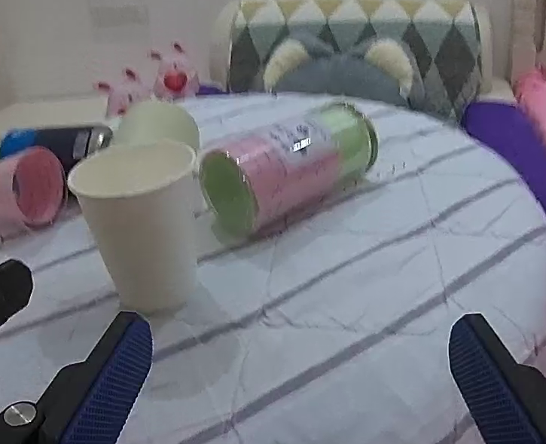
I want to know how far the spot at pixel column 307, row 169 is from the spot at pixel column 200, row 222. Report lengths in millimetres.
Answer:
93 mm.
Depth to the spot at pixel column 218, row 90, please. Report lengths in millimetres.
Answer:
1166 mm.
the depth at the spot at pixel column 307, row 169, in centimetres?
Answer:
32.6 cm.
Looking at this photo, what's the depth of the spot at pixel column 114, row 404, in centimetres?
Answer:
9.3 cm.
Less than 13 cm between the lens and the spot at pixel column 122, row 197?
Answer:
No.
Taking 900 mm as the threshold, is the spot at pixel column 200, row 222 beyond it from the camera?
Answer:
No.
